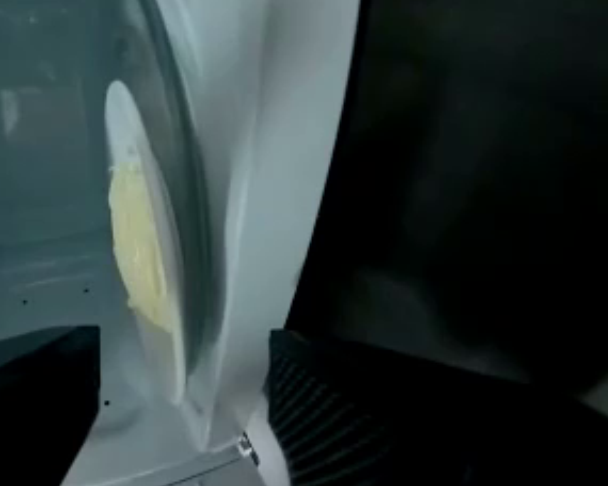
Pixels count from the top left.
distance camera to the spot at pixel (56, 58): 18.5 centimetres
range delta the spot at pixel (248, 457) minus the spot at pixel (402, 45): 11.4 centimetres
the spot at pixel (312, 175) depth value: 9.4 centimetres
distance from the spot at pixel (248, 457) to the spot at pixel (402, 45): 24.3 centimetres
farther target (the spot at pixel (257, 188), the spot at pixel (144, 420)): the spot at pixel (144, 420)
the spot at pixel (233, 252) z distance from camera: 9.8 centimetres
dist the spot at pixel (257, 188) to the spot at pixel (56, 58): 25.4 centimetres
